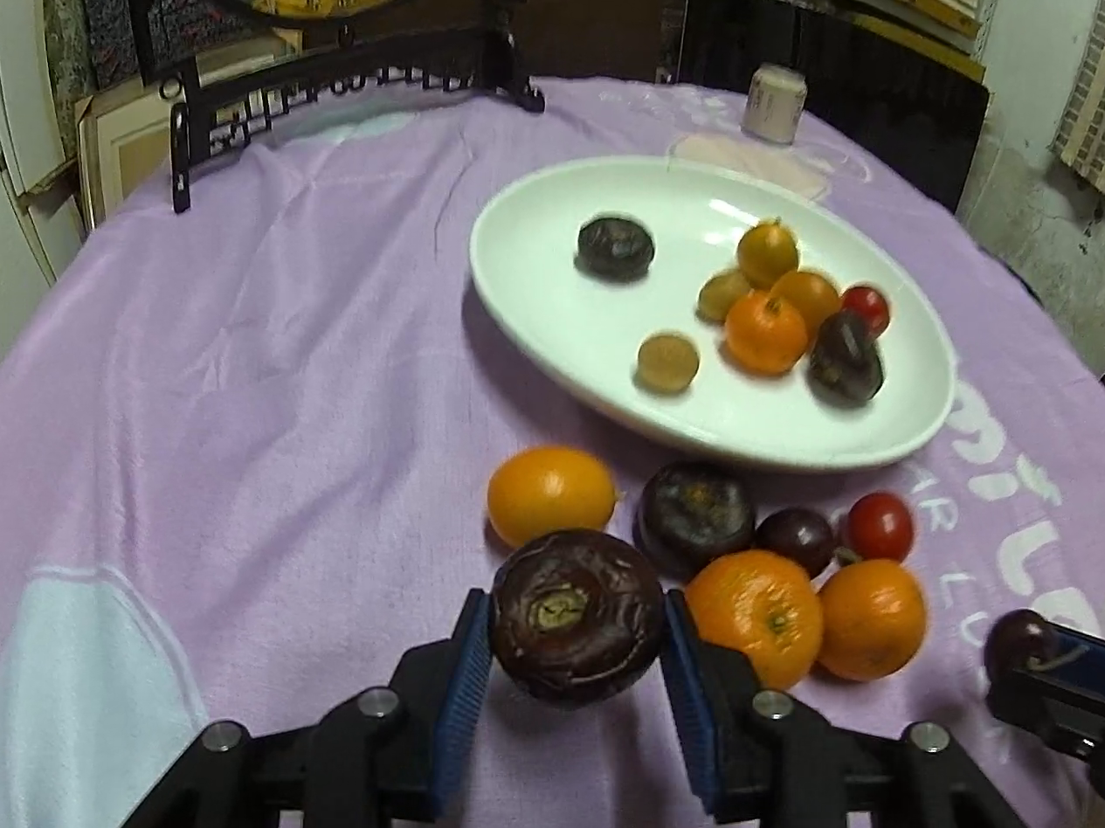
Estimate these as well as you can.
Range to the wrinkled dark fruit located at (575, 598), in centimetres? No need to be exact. 11 centimeters
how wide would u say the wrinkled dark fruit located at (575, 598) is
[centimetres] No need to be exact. 4 centimeters
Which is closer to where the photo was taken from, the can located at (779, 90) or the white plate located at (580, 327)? the white plate
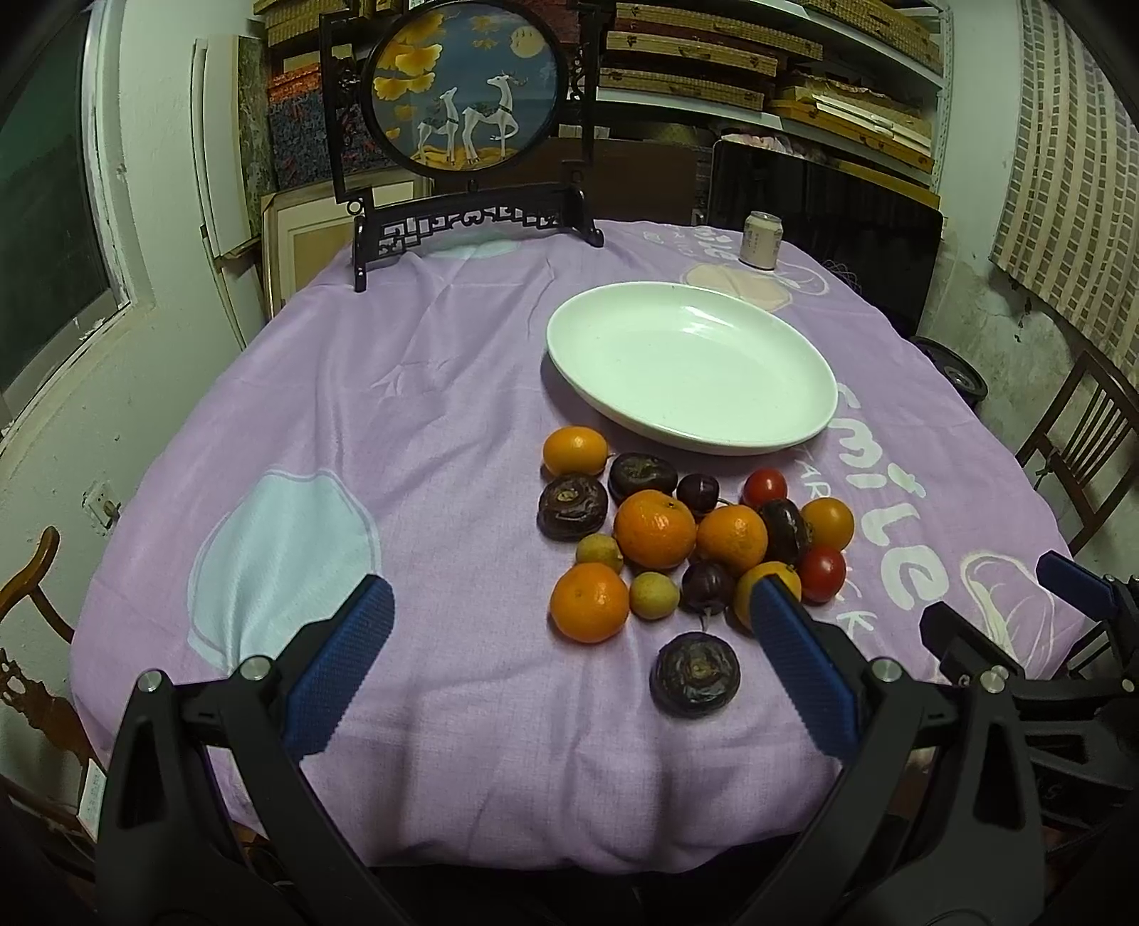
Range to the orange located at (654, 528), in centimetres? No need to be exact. 22 centimeters
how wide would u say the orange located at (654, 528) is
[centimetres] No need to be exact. 4 centimeters
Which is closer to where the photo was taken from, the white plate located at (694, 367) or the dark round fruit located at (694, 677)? the dark round fruit
